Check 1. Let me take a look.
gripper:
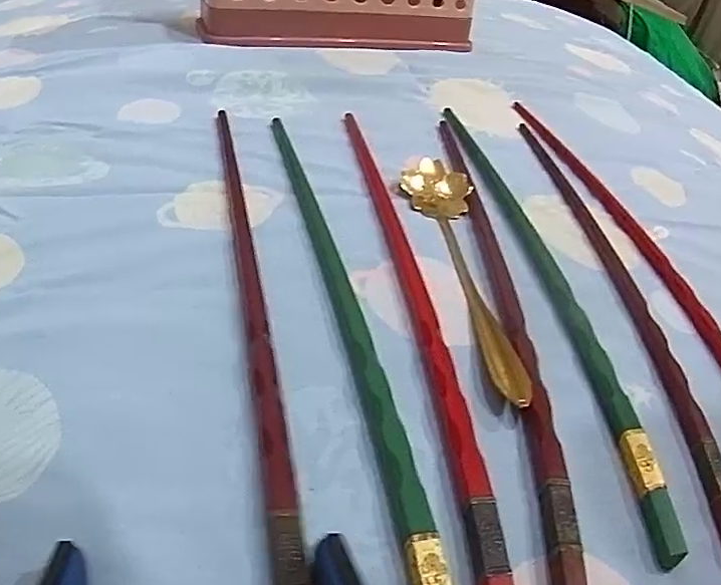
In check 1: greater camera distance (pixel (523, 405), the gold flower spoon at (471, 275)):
The gold flower spoon at (471, 275)
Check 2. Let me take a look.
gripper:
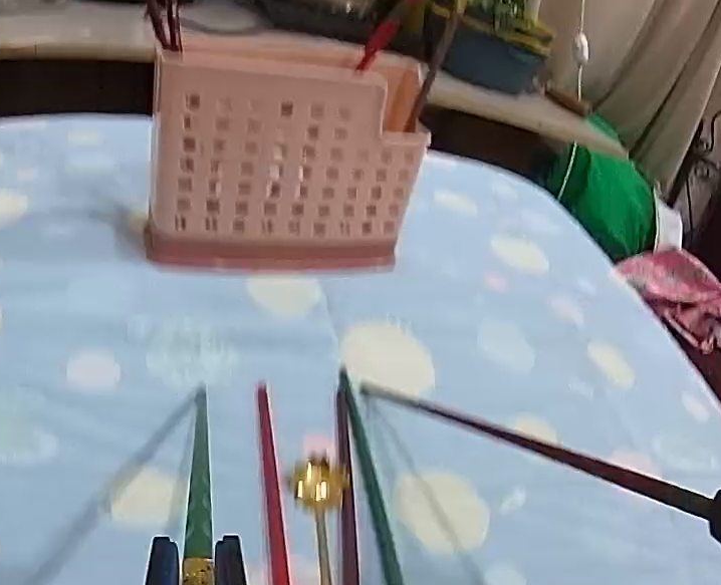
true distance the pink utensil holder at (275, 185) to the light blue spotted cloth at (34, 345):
0.18 meters
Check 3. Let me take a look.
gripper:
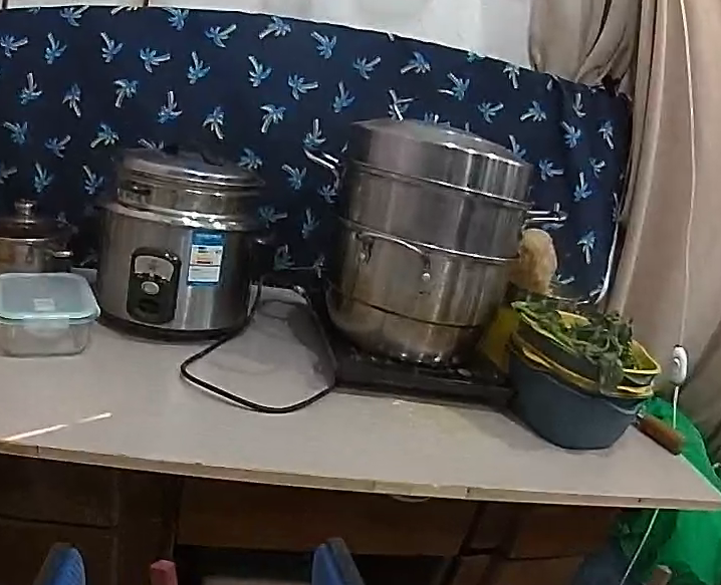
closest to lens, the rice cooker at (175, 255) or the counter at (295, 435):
The counter
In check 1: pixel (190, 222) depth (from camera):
0.21 meters
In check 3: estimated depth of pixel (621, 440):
0.93 meters
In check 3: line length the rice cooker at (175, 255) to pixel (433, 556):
0.61 meters
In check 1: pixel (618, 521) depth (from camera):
0.15 meters
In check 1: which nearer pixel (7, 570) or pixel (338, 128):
Pixel (7, 570)
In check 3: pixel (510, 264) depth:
0.92 meters
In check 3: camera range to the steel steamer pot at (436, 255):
0.83 meters
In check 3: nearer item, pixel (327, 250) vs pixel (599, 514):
Pixel (599, 514)
